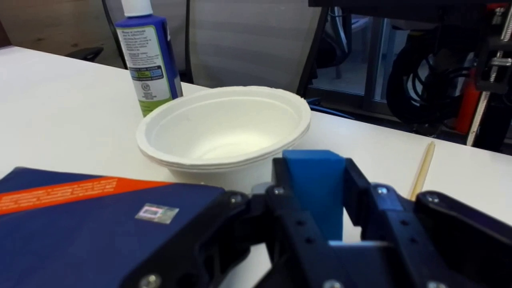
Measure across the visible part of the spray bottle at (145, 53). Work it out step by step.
Actual size ≈ 5.0 cm
Endpoints: (125, 60), (171, 46)
Size in the image = √((171 - 125)² + (60 - 46)²) = 48 px
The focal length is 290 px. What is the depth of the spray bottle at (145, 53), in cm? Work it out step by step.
Depth = focal length · actual size / size in the image = 290 · 5.0 / 48 = 30.2 cm
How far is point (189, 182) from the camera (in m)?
0.226
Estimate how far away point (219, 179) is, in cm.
22.0
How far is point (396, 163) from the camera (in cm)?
29.5
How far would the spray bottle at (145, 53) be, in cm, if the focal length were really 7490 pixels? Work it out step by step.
Depth = focal length · actual size / size in the image = 7490 · 5.0 / 48 = 780.2 cm
